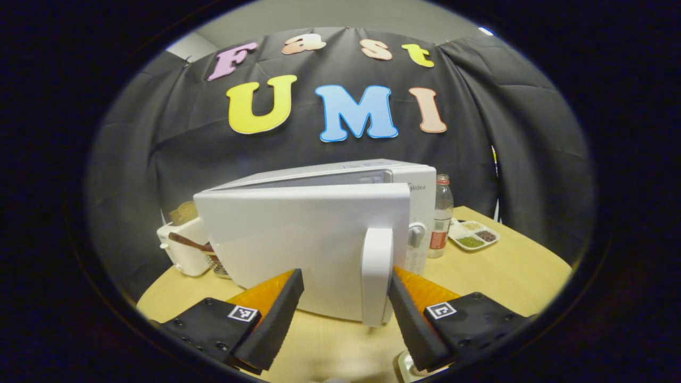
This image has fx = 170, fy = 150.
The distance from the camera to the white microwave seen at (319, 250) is 6.3 inches.
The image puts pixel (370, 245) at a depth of 4.6 inches.
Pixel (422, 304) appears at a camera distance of 2.9 inches.
